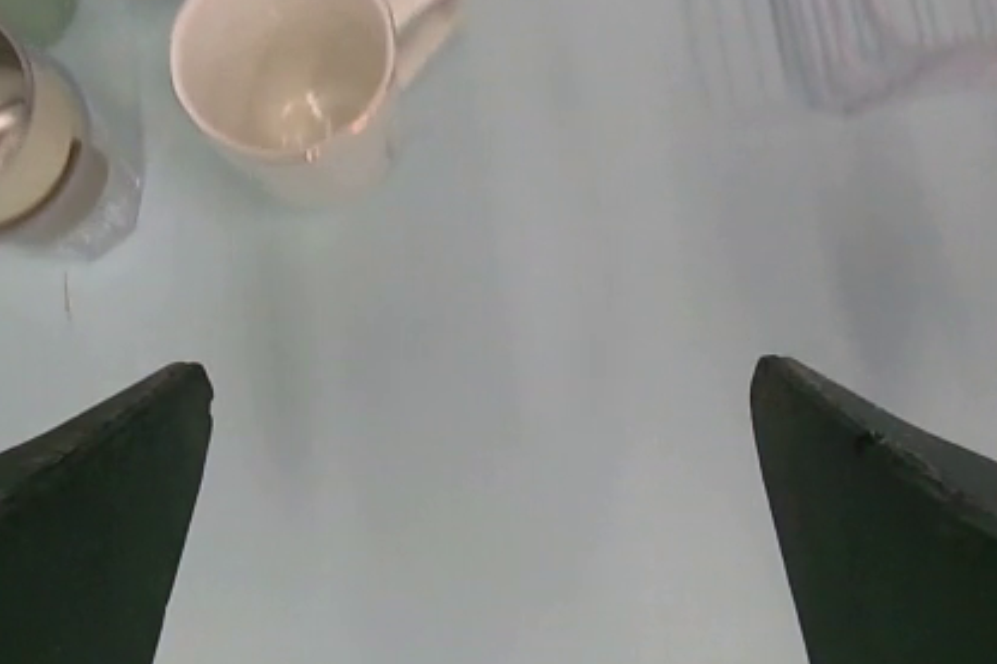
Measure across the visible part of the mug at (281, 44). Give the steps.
Real size ≈ 8.6 cm
Opposite edges: (188, 0), (396, 98)
Size in pixels = √((396 - 188)² + (98 - 0)²) = 230 px
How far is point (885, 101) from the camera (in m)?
0.46
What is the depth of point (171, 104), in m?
0.46
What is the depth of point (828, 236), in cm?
45.1
